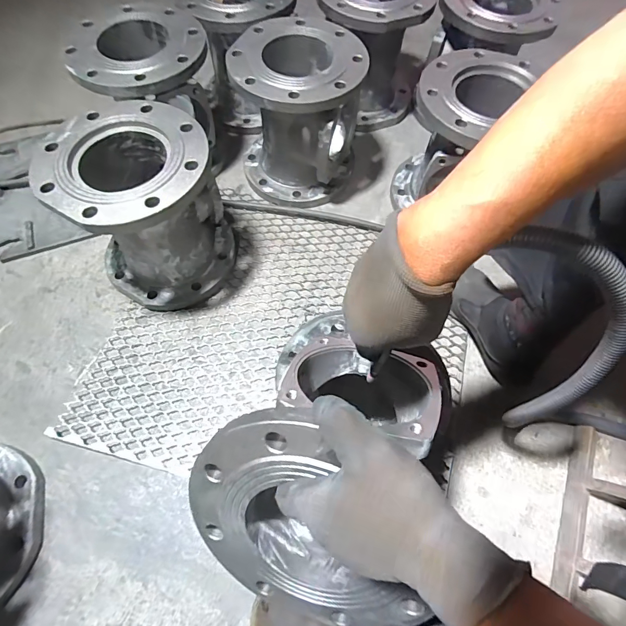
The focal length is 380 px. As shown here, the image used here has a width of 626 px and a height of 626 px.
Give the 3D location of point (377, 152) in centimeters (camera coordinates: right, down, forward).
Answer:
(15.5, -38.7, 92.6)

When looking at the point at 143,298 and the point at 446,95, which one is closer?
the point at 446,95

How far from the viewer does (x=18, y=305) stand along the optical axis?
0.725 meters

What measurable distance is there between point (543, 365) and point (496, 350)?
7.2 cm

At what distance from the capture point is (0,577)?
510 millimetres

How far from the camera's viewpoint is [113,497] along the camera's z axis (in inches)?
22.67

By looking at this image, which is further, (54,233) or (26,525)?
(54,233)

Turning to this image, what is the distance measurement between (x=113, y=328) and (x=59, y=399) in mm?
143

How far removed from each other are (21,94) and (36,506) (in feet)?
3.302

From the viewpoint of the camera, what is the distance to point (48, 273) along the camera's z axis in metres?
0.756

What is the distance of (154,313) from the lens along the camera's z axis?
0.713 m

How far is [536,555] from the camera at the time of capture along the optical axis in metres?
0.553

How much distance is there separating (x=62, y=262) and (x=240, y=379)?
1.456 feet

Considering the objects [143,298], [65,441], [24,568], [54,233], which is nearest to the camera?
[24,568]

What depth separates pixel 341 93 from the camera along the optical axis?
24.85 inches

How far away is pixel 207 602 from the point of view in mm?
521

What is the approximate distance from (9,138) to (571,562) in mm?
1331

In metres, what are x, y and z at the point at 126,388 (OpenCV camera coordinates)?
(-0.314, 0.127, 0.645)

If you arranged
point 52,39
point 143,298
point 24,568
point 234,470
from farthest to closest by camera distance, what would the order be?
point 52,39 → point 143,298 → point 24,568 → point 234,470

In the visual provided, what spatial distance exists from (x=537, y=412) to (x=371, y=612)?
0.950 ft

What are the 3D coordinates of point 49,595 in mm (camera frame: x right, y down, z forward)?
(-355, 380, 517)

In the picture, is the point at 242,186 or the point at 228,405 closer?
the point at 228,405

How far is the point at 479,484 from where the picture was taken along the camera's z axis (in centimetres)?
59.9
